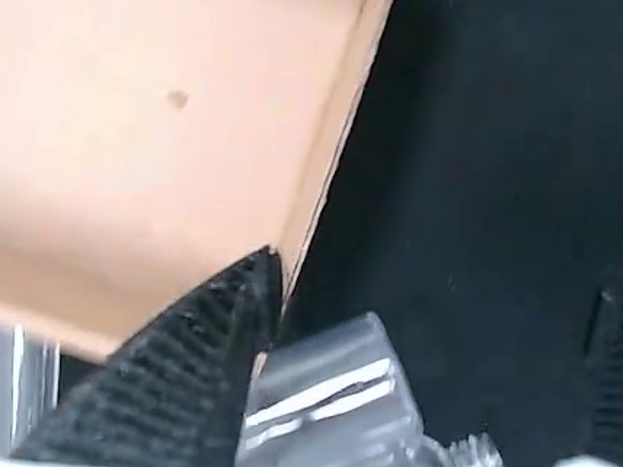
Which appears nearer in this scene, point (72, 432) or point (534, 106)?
point (72, 432)

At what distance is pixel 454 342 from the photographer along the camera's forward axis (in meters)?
0.238

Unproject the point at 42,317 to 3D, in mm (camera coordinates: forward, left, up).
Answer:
(181, 71, -22)

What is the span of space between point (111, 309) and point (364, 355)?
8.5 cm

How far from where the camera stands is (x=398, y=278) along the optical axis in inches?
9.25

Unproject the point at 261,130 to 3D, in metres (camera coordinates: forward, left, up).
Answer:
(0.226, 0.017, 0.036)

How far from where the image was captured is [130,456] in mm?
86

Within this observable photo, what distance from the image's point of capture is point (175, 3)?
22.1cm

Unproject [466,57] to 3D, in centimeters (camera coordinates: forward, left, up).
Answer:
(22.8, -5.5, 6.2)

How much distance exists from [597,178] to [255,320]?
16.3 cm

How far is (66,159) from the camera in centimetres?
22.6

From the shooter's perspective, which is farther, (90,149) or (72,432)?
(90,149)

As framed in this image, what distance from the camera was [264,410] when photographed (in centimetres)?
22.3

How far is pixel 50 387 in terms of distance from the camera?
0.750 ft

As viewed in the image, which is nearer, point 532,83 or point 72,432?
point 72,432

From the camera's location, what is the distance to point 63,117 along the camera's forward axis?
224 millimetres

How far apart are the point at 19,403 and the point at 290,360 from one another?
0.090 metres

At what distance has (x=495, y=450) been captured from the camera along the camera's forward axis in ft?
0.795

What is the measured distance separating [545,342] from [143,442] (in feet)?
0.608

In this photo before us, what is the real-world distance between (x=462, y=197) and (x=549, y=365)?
6.9 centimetres

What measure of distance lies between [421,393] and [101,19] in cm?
17.1
